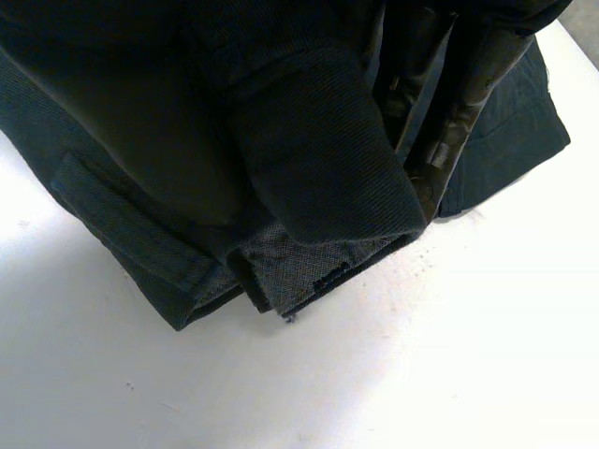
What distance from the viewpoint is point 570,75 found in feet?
1.51

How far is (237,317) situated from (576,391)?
7.93 inches

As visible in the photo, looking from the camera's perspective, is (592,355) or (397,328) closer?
(397,328)

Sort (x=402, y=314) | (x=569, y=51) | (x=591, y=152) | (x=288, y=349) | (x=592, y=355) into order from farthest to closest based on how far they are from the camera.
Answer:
(x=569, y=51)
(x=591, y=152)
(x=592, y=355)
(x=402, y=314)
(x=288, y=349)

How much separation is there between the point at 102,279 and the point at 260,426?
0.07 m

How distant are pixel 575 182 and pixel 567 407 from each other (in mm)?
212

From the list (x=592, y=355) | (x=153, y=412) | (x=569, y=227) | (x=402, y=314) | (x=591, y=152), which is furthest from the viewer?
(x=591, y=152)

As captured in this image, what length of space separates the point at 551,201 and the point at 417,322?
0.20m

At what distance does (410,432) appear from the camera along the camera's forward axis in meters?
0.15

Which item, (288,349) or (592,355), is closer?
(288,349)

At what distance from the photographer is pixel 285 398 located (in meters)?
0.13

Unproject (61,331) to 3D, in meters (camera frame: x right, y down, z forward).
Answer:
(-0.071, 0.033, 0.110)

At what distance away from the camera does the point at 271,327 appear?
0.462 feet

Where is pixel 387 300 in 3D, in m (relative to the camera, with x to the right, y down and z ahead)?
(0.043, 0.037, 0.172)

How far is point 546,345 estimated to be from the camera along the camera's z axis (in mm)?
211

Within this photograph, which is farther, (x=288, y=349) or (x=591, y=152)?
(x=591, y=152)

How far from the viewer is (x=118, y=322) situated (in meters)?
0.12

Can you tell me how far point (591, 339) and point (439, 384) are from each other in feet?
0.46

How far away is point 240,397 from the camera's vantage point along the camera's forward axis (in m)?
0.12

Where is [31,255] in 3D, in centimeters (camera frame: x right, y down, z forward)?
(-8.3, 1.1, 11.5)

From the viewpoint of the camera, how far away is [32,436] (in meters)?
0.10

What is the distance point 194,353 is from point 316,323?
50 millimetres

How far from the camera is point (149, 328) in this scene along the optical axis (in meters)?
0.12
